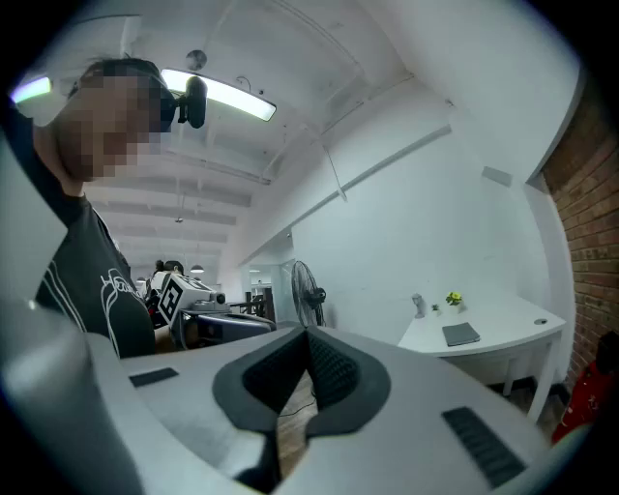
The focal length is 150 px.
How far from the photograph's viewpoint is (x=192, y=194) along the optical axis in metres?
2.582

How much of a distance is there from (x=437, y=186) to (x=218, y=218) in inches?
180.37

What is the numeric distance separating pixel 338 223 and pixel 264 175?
6.199ft

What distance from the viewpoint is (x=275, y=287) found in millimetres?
3303

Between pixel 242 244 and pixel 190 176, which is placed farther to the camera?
pixel 242 244

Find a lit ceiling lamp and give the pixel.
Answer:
[218,94]

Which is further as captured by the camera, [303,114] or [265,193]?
[265,193]

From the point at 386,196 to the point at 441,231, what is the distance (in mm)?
559

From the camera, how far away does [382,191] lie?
1.228m

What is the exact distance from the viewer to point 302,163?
2.074m

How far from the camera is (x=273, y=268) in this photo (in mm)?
3362

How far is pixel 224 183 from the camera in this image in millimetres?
2758

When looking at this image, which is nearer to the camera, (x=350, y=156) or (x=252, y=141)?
(x=350, y=156)

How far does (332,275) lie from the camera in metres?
1.615

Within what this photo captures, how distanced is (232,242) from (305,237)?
3.679 metres

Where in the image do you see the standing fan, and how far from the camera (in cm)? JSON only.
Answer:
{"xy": [304, 296], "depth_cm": 138.0}

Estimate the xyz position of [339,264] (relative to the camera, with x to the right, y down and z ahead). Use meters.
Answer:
(0.323, 0.160, 1.544)

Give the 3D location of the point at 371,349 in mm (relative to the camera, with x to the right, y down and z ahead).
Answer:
(38, 61, 75)

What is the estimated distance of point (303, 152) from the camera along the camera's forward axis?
207.7cm
